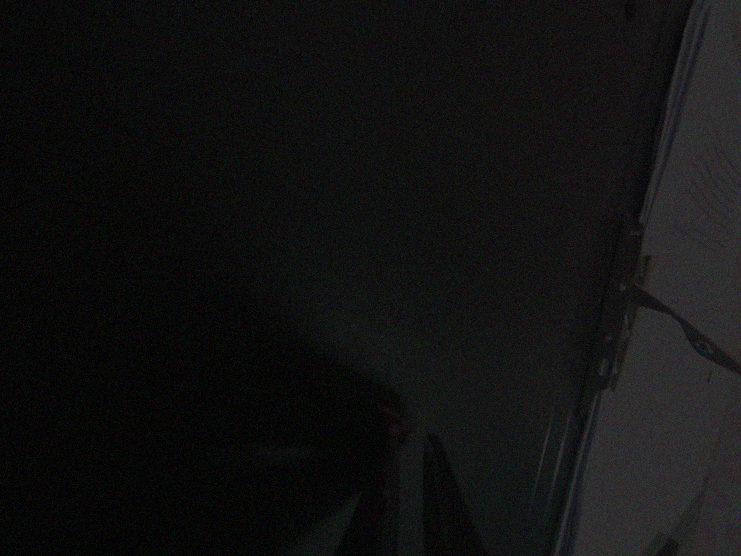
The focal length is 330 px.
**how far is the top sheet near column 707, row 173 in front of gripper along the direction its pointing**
146 mm

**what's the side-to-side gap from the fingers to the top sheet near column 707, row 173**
right 188 mm

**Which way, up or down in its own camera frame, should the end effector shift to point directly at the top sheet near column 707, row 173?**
up

